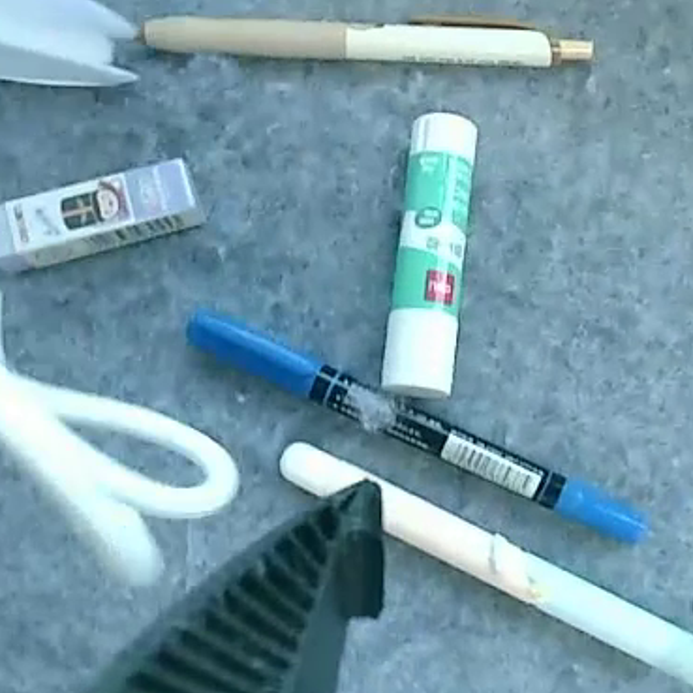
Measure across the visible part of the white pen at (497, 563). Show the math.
Real size ~ 1.2 cm
Edges: (488, 583), (509, 541)
Apparent size = sqrt((509 - 488)**2 + (583 - 541)**2) = 47 px
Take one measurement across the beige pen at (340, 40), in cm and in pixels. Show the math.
Real size ~ 14.2 cm
Edges: (139, 35), (592, 48)
Apparent size = sqrt((592 - 139)**2 + (48 - 35)**2) = 453 px
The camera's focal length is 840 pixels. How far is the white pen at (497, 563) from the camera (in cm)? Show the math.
Distance from the camera = focal length * real size / apparent size = 840 * 1.2 / 47 = 21.4 cm
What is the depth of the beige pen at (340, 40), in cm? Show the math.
Distance from the camera = focal length * real size / apparent size = 840 * 14.2 / 453 = 26.3 cm
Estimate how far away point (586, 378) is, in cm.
25.0
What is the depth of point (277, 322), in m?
0.252
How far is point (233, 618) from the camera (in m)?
0.095
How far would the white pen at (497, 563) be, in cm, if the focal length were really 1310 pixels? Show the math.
Distance from the camera = focal length * real size / apparent size = 1310 * 1.2 / 47 = 33.4 cm
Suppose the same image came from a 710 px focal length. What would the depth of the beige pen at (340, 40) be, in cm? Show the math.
Distance from the camera = focal length * real size / apparent size = 710 * 14.2 / 453 = 22.3 cm
